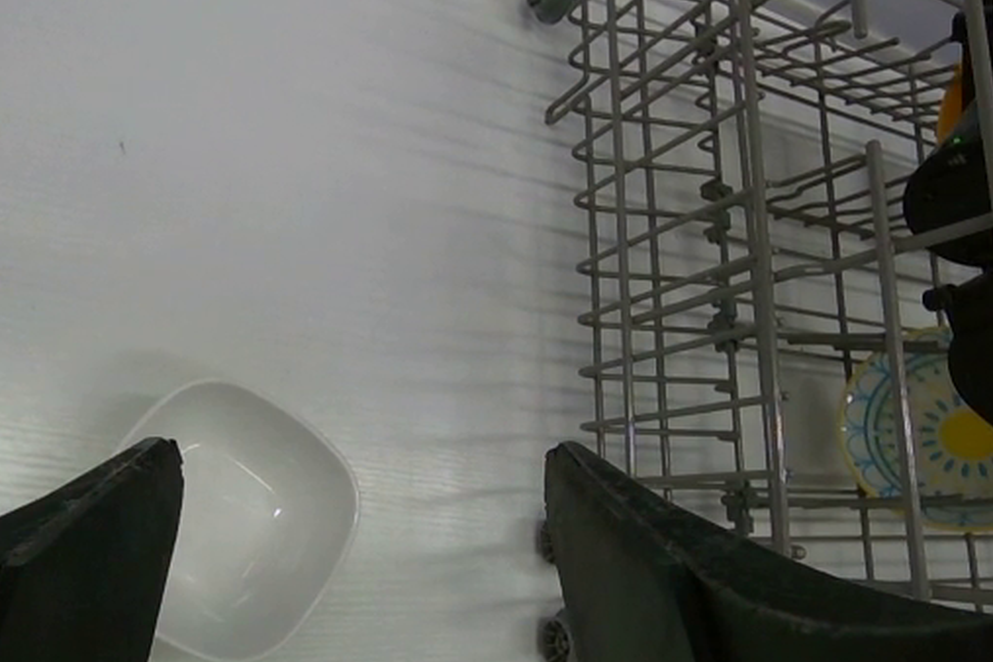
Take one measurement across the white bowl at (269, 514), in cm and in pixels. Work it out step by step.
Actual size: about 11.0 cm
Opposite edges: (225, 382), (272, 649)
Size in the image = sqrt((272 - 225)^2 + (649 - 382)^2) = 271 px
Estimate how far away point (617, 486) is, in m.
0.115
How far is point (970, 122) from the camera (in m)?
0.305
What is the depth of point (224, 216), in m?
0.378
